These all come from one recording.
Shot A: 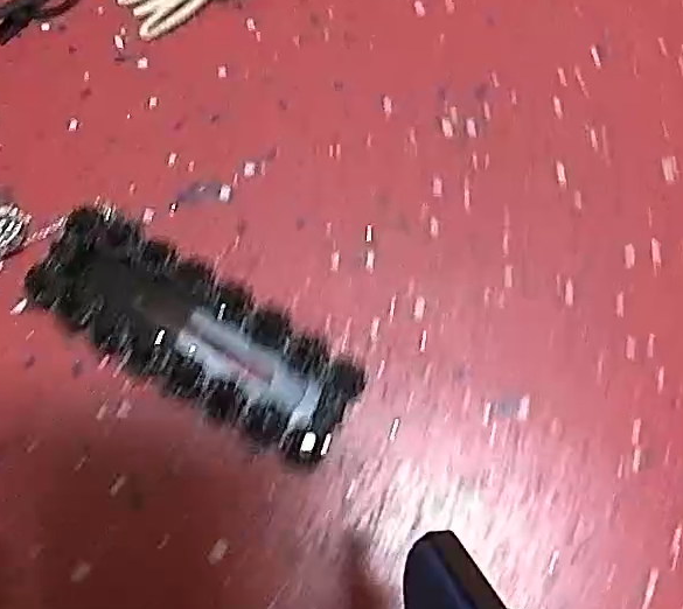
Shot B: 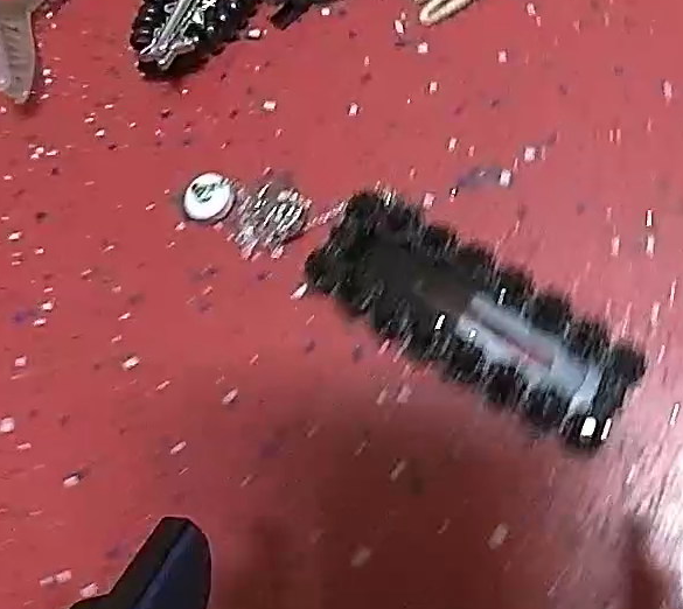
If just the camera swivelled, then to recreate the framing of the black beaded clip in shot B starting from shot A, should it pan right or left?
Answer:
Left.
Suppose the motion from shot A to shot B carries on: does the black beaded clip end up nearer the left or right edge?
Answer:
Right.
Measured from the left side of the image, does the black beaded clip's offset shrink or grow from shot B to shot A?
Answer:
Shrink.
